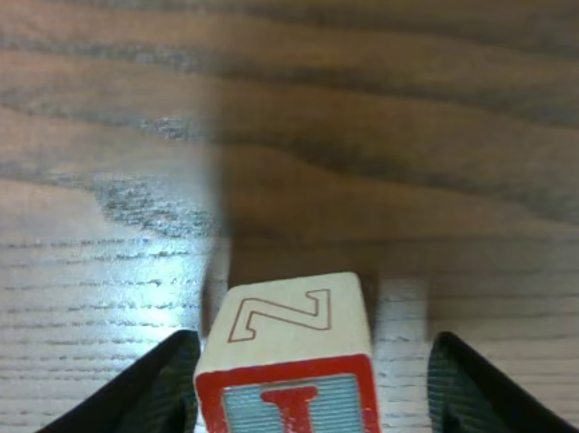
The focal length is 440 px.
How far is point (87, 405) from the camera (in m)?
0.062
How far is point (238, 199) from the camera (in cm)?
9.3
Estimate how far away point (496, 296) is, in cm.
9.9
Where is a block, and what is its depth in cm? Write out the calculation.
Position in the image: (285, 381)
Edge pixels: (196, 372), (369, 355)
Span in pixels = √((369 − 196)² + (372 − 355)²) = 174 px
Physical span ≈ 2.8 cm
Distance = focal length × physical span ÷ span in pixels = 440 × 2.8 ÷ 174 = 7.1 cm
